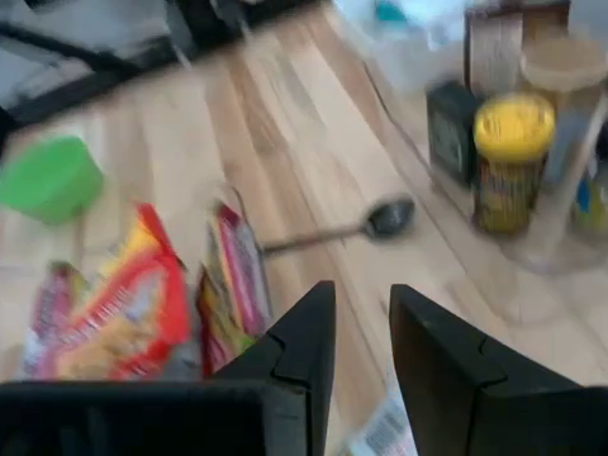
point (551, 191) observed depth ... 35.4 centimetres
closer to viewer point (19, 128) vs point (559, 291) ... point (559, 291)
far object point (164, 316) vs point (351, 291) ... point (351, 291)
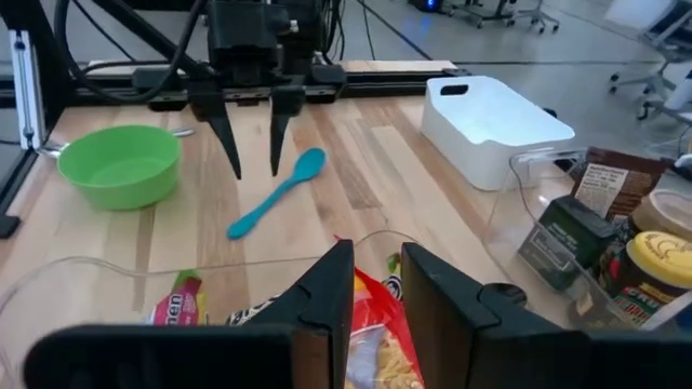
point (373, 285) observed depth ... 19.7 centimetres
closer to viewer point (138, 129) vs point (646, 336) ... point (646, 336)
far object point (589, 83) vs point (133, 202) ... point (589, 83)
